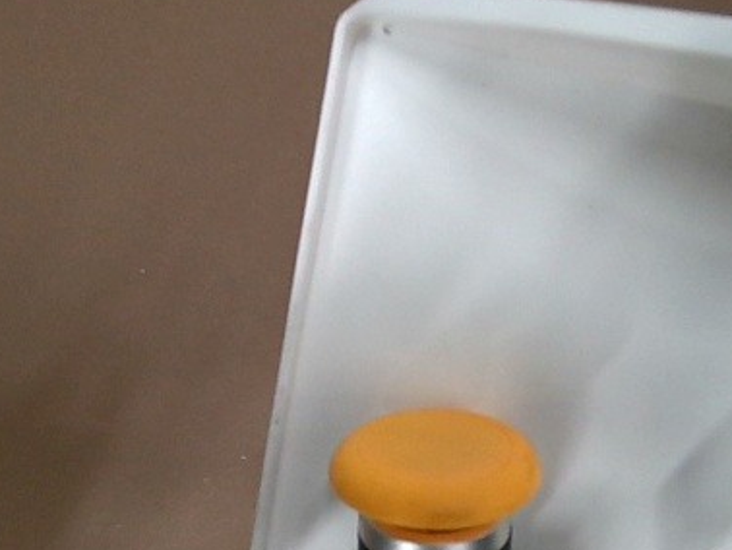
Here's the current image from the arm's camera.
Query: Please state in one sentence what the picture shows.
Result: The picture shows a rounded orange object on a silver-coloured base in front of a white tray, which rests on a plain brown surface.
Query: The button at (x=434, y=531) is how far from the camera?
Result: roughly 149 mm
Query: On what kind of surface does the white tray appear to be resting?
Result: A plain brown surface.
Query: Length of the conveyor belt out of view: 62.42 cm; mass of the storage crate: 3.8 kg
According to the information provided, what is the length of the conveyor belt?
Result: 62.42 cm.
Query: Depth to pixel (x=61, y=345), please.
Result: roughly 404 mm
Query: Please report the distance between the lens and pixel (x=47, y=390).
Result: roughly 411 mm
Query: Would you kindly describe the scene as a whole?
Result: A white tray with a raised rim lies on a brown surface and extends beyond the edges of the view. At the bottom of the picture, a rounded orange cap sits on a shiny, silver-coloured base. The rest of the visible part of the tray appears empty, with soft shadows across it.
